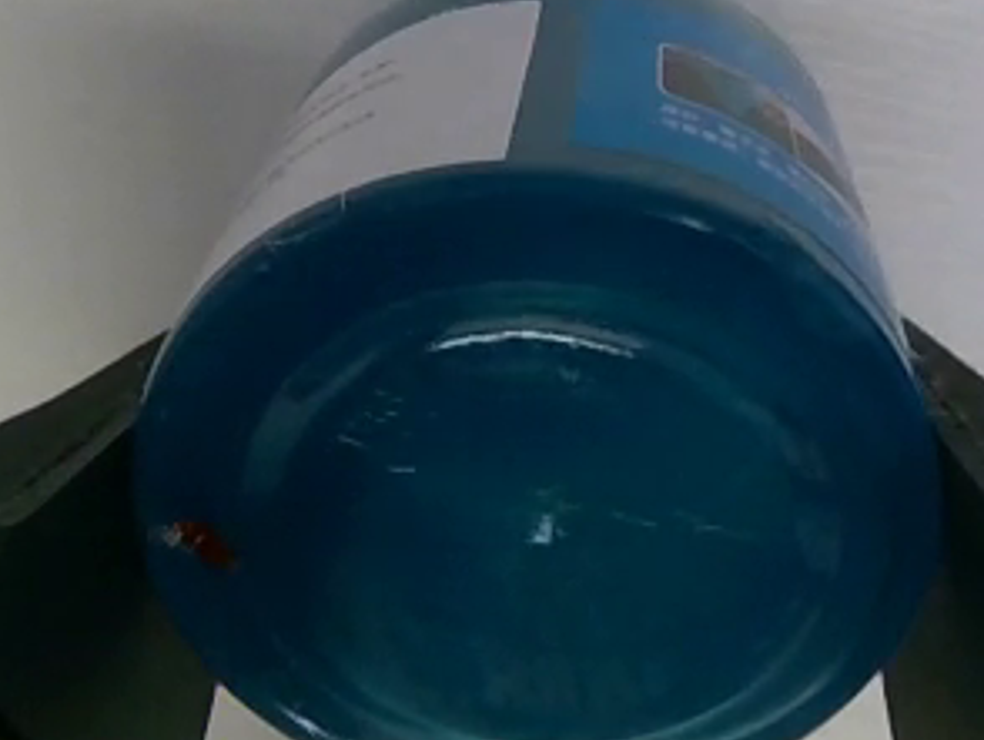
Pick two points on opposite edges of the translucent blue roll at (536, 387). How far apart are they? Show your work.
Actual span ≈ 6.2 cm
Edge pixels: (245, 216), (915, 609)
Span in pixels = √((915 − 245)² + (609 − 216)²) = 777 px
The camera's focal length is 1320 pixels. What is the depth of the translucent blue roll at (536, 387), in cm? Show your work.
Distance from the camera = focal length × actual span / span in pixels = 1320 × 6.2 / 777 = 10.5 cm
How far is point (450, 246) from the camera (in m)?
0.093
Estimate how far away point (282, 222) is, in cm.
9.7
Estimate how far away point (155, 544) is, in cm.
10.4
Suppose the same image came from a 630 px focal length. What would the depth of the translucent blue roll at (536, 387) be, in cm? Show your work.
Distance from the camera = focal length × actual span / span in pixels = 630 × 6.2 / 777 = 5.0 cm
